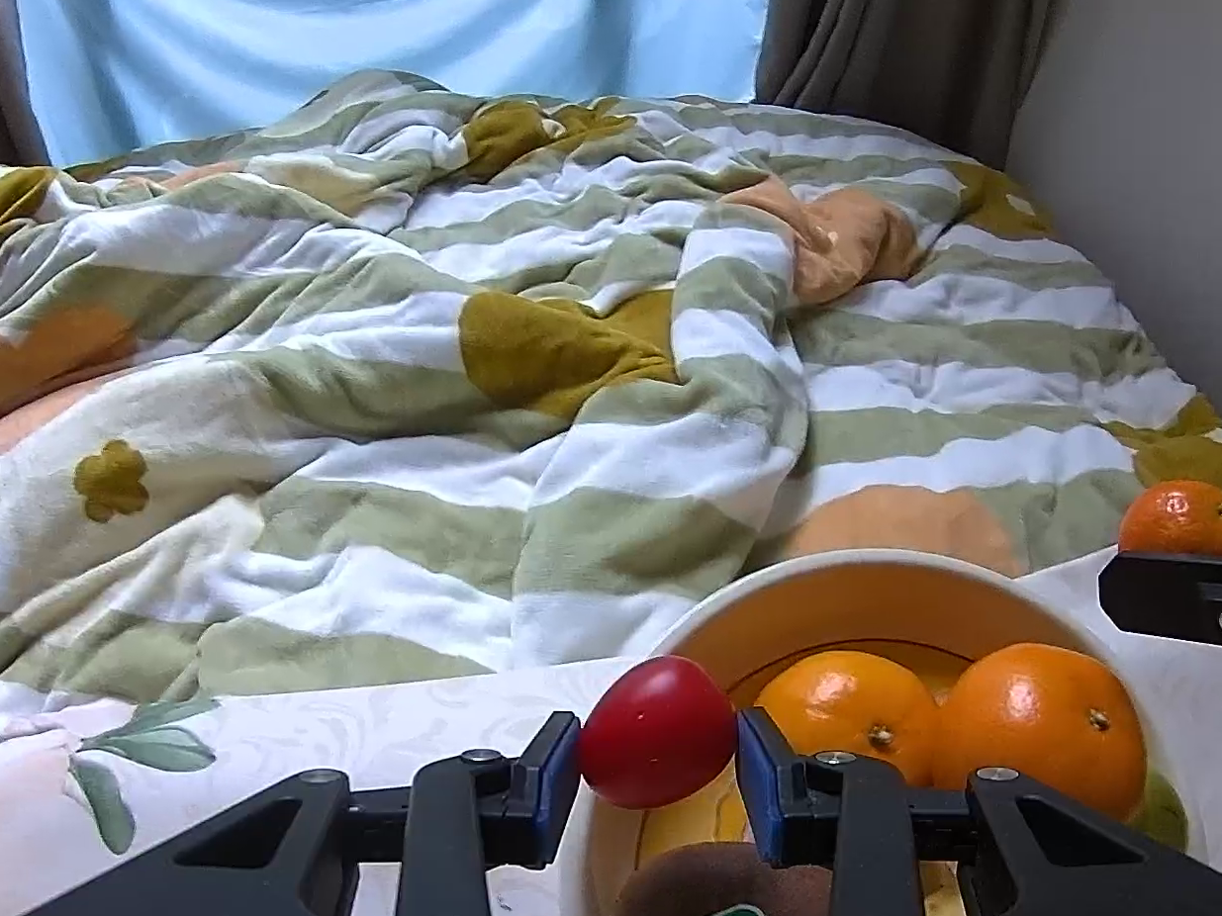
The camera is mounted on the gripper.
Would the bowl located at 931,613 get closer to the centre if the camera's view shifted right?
yes
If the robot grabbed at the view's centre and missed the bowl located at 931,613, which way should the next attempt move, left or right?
right
